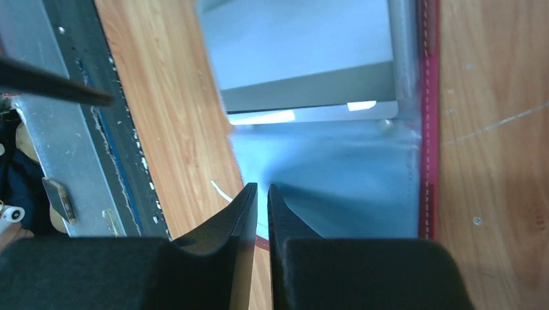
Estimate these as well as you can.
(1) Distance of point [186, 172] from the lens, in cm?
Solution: ~22.0 centimetres
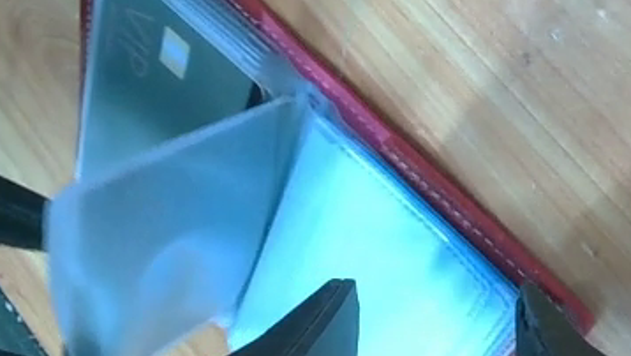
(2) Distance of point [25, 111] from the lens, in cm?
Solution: ~30.0 centimetres
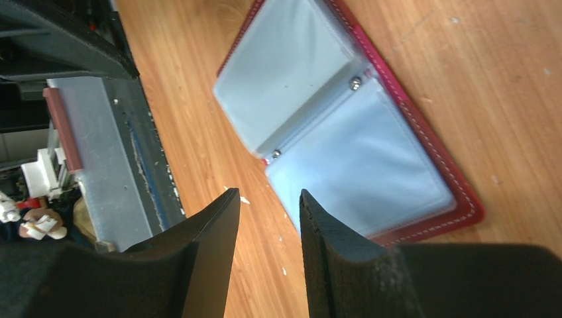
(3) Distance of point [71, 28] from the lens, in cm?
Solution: ~11.6 centimetres
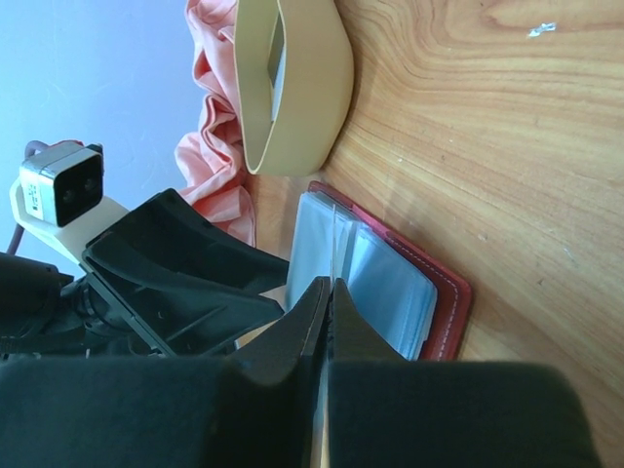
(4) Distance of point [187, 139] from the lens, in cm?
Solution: ~58.7 centimetres
